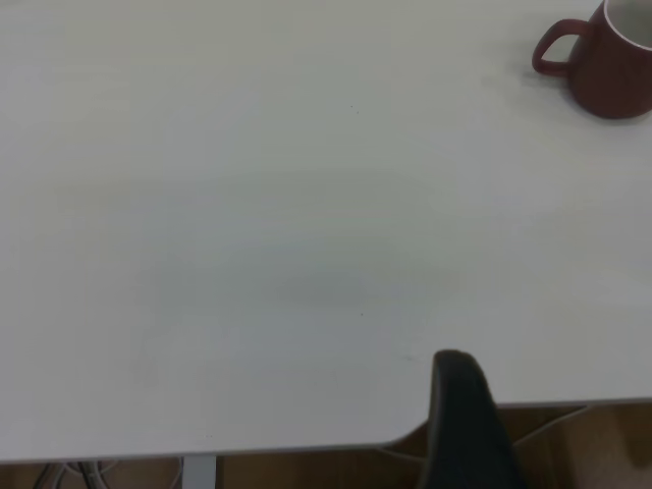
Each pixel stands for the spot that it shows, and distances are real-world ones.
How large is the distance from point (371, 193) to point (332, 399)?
0.180 meters

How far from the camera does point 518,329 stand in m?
0.485

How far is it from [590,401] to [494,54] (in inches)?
13.06

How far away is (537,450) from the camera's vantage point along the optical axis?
1245mm

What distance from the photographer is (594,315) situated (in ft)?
1.609

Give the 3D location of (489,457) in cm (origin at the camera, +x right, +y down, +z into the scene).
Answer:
(2.1, 2.8, 8.6)

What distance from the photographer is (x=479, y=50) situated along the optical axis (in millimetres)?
603

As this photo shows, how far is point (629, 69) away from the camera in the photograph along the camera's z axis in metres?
0.509

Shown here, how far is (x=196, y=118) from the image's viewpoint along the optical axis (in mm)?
568

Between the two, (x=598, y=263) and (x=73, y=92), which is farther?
(x=73, y=92)

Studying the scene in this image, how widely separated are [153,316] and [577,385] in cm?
32.5

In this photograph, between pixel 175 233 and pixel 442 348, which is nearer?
pixel 442 348

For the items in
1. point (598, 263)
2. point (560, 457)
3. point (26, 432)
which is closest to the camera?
point (26, 432)

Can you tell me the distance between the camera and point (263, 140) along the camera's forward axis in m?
0.559

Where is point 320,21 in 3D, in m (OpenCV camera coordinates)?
(-0.012, -0.227, 0.618)

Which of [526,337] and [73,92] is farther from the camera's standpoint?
[73,92]

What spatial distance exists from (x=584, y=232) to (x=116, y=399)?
1.286 feet

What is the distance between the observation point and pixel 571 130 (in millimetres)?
564

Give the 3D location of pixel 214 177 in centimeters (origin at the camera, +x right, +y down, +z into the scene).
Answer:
(-10.3, -6.5, 54.2)

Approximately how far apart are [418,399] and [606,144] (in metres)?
0.290

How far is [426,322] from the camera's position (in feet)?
1.598

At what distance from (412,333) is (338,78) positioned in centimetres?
25.6

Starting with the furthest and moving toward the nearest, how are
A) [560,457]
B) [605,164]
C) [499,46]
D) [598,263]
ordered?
[560,457], [499,46], [605,164], [598,263]
